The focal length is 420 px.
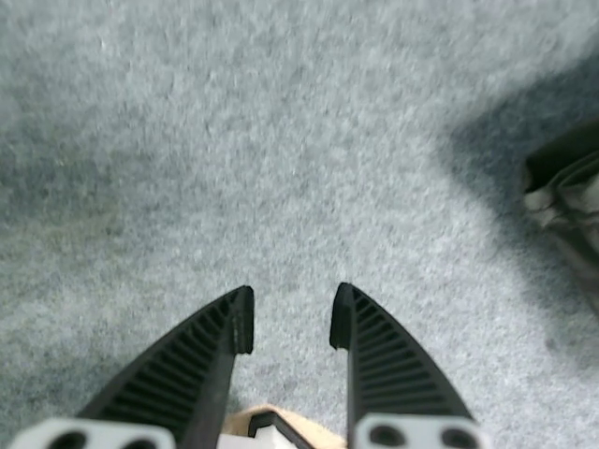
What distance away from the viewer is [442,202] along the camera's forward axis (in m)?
0.218

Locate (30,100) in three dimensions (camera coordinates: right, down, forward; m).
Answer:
(-0.132, -0.059, 0.202)

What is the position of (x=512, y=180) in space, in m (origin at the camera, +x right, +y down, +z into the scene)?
(0.106, -0.023, 0.219)

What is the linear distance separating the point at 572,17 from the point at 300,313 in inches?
7.99

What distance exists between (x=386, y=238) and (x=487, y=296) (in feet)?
0.209

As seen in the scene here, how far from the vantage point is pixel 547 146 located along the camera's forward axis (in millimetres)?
200

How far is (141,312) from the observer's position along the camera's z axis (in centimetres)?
21.8

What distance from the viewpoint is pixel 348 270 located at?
221 millimetres

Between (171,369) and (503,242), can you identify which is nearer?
(171,369)

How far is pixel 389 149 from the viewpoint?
0.700ft

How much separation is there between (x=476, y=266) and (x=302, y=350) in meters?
0.103

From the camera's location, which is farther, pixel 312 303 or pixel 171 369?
pixel 312 303

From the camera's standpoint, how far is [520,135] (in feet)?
0.708

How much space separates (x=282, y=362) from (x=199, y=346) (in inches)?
5.26

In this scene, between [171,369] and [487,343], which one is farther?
[487,343]

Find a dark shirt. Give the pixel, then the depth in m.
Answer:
[571,200], 0.173 m

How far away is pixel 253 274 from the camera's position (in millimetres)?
218

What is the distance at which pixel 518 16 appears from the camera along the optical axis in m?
0.208
